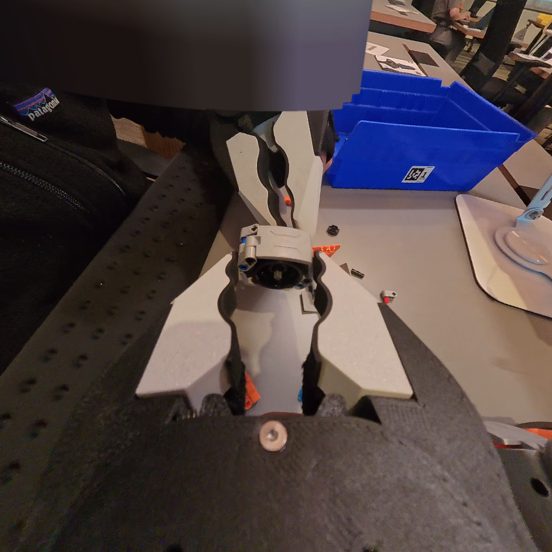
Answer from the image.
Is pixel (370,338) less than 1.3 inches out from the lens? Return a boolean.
False
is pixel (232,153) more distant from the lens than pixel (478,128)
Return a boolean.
False
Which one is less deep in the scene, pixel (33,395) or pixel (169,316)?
Pixel (169,316)
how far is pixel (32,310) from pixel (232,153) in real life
8.4 inches
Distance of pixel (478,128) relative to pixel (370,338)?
21.0 inches
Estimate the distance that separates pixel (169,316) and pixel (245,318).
5.9 inches
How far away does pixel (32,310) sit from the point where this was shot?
7.8 inches
